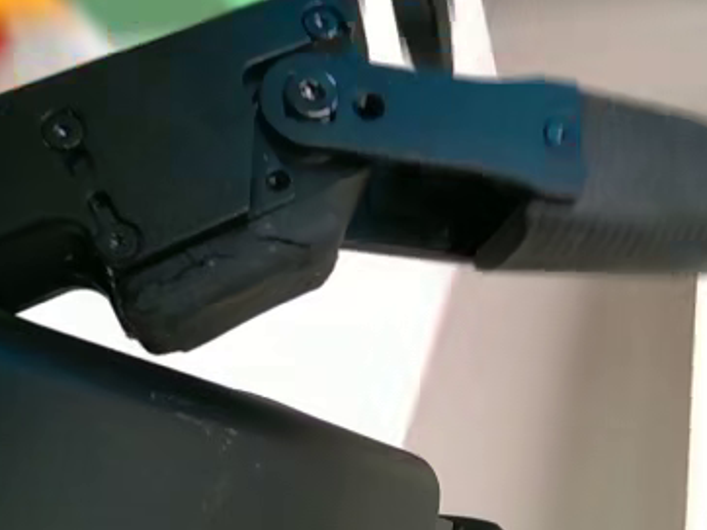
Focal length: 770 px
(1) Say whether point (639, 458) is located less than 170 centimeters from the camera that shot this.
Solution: Yes
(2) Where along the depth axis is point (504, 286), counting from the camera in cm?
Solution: The distance between the camera and point (504, 286) comes out to 92.0 centimeters.
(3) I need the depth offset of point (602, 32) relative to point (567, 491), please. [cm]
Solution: The extra depth of point (602, 32) over point (567, 491) is 44.2 centimeters.
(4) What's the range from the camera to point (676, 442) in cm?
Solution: The distance from the camera to point (676, 442) is 77.3 centimeters.
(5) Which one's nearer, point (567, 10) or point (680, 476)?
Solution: Weighing point (567, 10) against point (680, 476) for camera distance, the nearer is point (680, 476).
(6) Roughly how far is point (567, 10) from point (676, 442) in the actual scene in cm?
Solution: Straight-line distance, point (567, 10) to point (676, 442): 76.9 centimeters.
